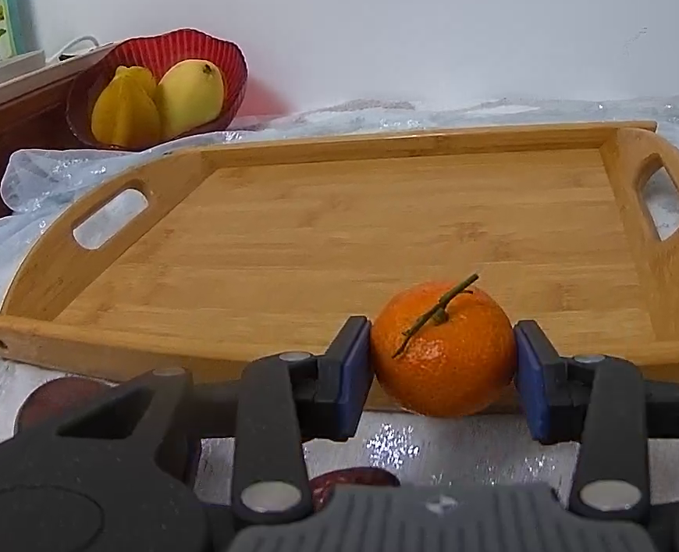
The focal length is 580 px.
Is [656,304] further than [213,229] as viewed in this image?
No

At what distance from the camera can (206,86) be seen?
56.6cm

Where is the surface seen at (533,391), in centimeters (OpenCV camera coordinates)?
(3.7, 2.4, 10.9)

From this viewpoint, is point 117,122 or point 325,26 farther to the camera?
point 325,26

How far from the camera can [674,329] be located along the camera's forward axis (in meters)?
0.192

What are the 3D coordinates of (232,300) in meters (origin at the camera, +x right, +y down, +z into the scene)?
(-0.054, 0.013, 0.289)

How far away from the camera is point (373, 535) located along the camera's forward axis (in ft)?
0.182

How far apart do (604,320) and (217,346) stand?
15.5 centimetres

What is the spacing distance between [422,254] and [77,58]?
58.4 cm

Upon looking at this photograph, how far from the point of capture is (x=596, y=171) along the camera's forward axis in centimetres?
34.1

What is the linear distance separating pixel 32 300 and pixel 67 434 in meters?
0.258

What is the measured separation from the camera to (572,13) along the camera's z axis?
589 mm

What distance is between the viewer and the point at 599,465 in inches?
2.53

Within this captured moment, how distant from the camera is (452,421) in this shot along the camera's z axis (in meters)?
0.201

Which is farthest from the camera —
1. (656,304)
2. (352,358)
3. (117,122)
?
(117,122)

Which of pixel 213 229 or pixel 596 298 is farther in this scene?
pixel 213 229

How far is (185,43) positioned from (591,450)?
0.735 m

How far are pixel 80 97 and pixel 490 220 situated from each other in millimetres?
533

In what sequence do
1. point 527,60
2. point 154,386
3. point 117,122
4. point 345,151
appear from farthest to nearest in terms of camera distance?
point 527,60, point 117,122, point 345,151, point 154,386

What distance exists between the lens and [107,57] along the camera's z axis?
2.198 ft

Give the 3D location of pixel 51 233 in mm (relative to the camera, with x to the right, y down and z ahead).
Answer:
(-181, -20, 330)

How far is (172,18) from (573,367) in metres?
0.783

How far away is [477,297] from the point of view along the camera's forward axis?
0.138 metres
